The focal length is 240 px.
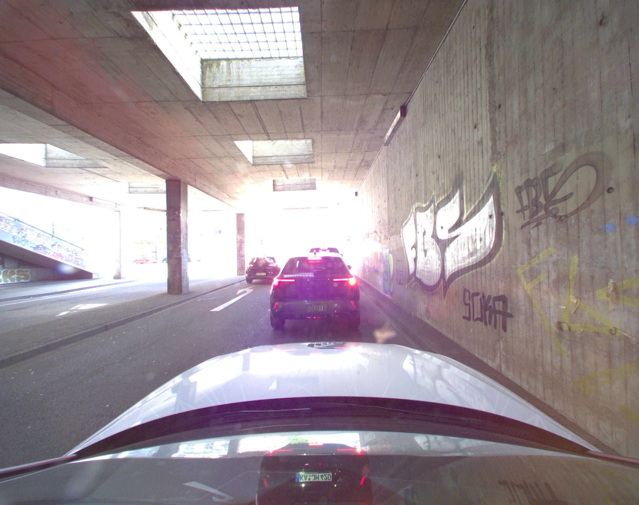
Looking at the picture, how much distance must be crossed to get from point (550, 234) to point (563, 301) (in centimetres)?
59

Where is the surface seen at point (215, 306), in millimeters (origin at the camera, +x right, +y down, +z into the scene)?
(-3158, 1587, 6942)

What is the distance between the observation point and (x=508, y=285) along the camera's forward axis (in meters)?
2.64

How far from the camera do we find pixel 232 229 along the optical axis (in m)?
48.0

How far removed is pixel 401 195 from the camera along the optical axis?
612 cm

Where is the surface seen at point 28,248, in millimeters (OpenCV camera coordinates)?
(-15051, -139, 12171)

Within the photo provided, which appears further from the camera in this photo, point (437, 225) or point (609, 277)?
point (437, 225)

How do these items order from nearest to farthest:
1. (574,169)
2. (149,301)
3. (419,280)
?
(574,169) < (419,280) < (149,301)

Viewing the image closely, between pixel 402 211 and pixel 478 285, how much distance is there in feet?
10.8

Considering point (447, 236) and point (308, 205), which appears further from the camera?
point (308, 205)

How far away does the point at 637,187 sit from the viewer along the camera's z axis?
1567mm

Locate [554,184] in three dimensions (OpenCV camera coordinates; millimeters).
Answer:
(2031, -583, 2107)

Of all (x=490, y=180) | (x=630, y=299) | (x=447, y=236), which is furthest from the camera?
(x=447, y=236)

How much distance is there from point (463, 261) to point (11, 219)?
2121cm

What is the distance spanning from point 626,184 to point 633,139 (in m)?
0.28

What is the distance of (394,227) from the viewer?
6808 mm

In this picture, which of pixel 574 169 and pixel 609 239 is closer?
pixel 609 239

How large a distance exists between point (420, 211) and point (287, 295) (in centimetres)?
316

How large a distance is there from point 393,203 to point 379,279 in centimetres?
299

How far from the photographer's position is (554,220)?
2.11m

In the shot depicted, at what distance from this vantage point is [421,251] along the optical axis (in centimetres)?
500

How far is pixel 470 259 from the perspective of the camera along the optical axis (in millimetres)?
3340

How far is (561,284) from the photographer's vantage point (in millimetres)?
2065
